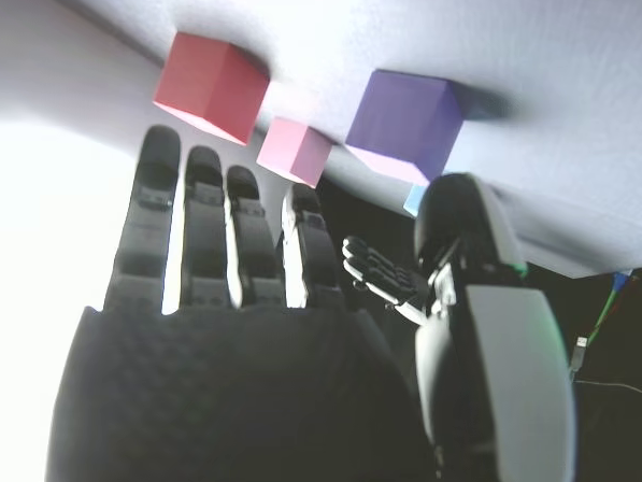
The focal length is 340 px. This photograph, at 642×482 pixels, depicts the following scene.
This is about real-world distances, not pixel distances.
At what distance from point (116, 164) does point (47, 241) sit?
0.136m

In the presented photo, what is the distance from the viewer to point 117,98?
17.10 inches

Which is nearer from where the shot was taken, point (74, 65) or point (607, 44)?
point (607, 44)

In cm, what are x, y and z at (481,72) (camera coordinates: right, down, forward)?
(7.8, -8.2, 16.9)

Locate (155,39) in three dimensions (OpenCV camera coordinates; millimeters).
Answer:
(-163, -199, 338)

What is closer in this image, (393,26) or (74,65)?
(393,26)

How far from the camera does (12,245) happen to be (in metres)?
0.400

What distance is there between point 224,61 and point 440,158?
0.577 feet

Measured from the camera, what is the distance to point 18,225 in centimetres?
39.7

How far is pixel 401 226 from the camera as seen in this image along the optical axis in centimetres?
93.0

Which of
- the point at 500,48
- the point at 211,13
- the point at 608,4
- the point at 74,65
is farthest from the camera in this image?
the point at 74,65

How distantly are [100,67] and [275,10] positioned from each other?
328mm

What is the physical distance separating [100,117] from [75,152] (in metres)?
0.053

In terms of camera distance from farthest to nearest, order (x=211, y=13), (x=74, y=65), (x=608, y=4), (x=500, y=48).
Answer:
(x=74, y=65), (x=211, y=13), (x=500, y=48), (x=608, y=4)

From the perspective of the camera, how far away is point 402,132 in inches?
7.63

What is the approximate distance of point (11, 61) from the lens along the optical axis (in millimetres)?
340

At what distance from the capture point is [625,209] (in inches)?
9.69

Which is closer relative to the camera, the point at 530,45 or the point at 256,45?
the point at 530,45

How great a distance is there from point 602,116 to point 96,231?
0.555m

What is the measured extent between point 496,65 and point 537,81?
0.065ft

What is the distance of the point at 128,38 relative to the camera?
37.4cm

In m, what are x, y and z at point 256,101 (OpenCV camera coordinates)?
(-0.057, -0.122, 0.307)

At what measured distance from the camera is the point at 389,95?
0.201 metres
